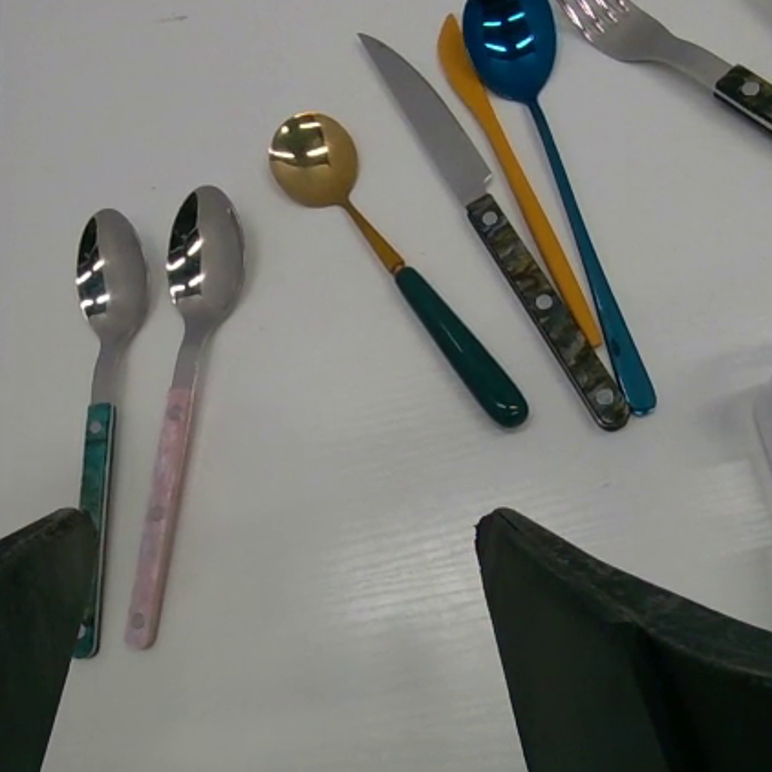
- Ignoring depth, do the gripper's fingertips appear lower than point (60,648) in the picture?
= no
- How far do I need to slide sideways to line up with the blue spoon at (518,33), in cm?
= right by 9.9
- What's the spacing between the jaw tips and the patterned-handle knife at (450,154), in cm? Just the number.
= 23.9
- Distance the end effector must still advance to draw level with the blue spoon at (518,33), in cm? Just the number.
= 25.3
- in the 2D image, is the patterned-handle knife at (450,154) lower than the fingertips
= no
